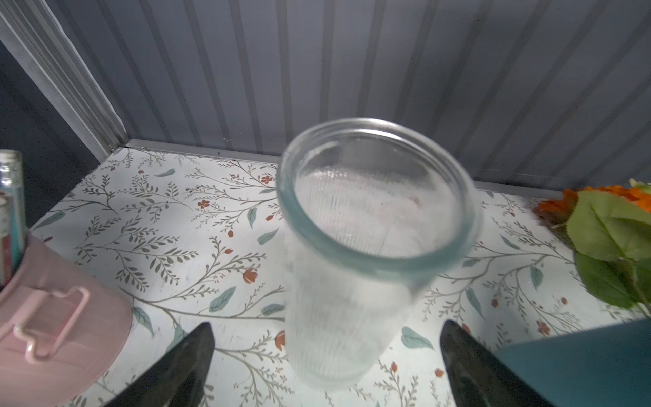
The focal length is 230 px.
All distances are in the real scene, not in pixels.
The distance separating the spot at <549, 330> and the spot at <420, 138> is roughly 290 mm.
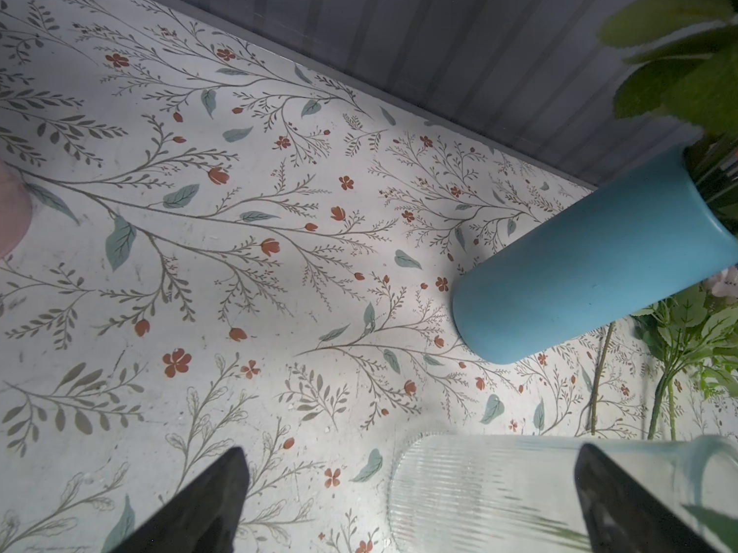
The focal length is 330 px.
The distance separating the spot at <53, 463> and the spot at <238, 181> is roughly 211 mm.
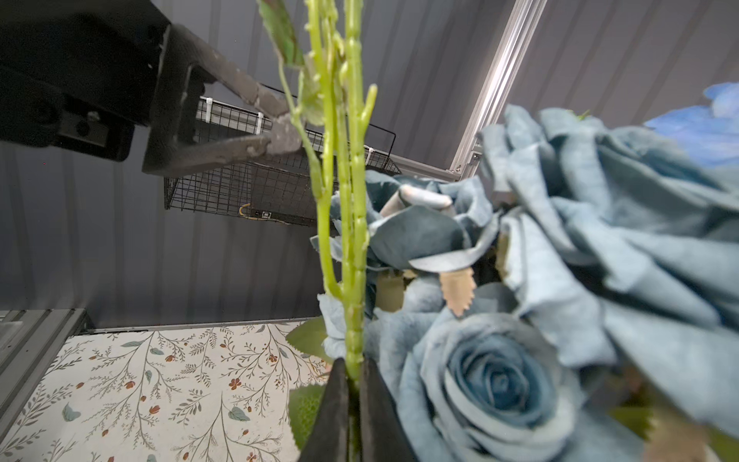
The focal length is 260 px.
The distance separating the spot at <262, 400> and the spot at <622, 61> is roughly 780 mm.
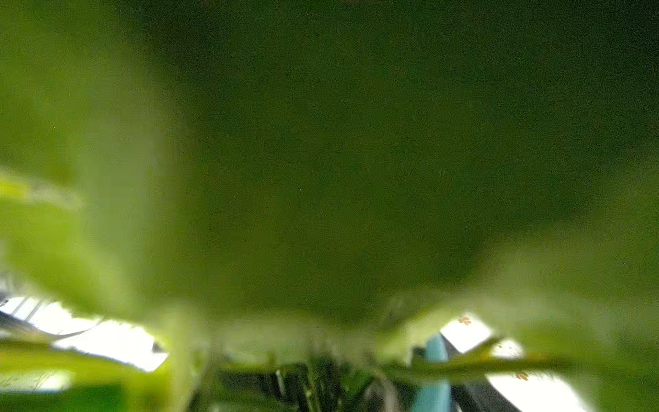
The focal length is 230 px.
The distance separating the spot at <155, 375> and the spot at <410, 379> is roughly 82 mm.
